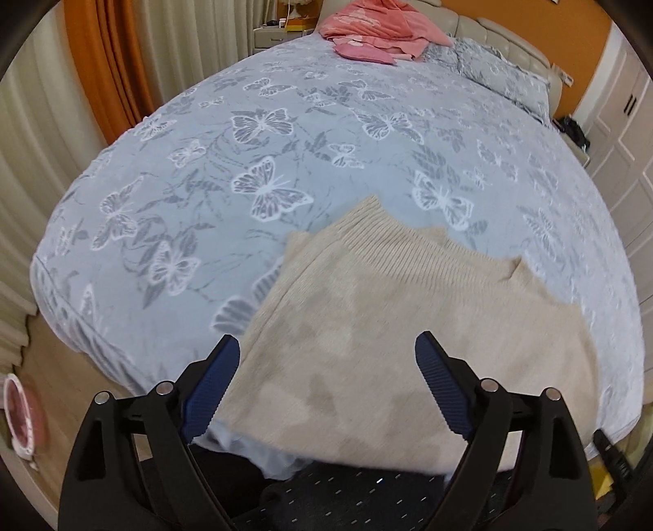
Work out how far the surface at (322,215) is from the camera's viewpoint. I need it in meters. 0.307 meters.
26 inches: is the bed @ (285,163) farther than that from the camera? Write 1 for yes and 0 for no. 0
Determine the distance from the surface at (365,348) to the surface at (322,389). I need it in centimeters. 5.3 centimeters.
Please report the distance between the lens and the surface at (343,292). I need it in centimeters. 24.3 centimeters.
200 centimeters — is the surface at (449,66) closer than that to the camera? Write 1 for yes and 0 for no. 1
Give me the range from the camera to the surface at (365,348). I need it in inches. 8.4 inches.
